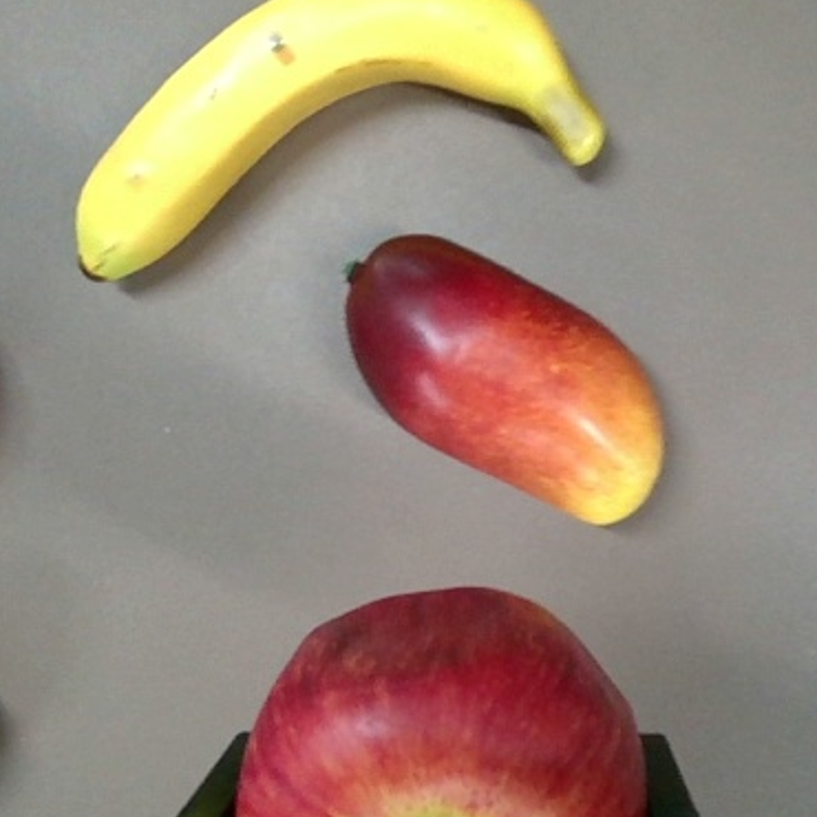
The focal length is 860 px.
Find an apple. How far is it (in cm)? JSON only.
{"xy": [440, 789], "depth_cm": 11.6}
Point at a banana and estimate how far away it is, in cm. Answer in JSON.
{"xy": [425, 20], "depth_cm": 27.9}
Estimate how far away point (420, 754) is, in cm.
11.6
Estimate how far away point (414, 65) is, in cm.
28.8
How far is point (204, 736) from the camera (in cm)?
34.0
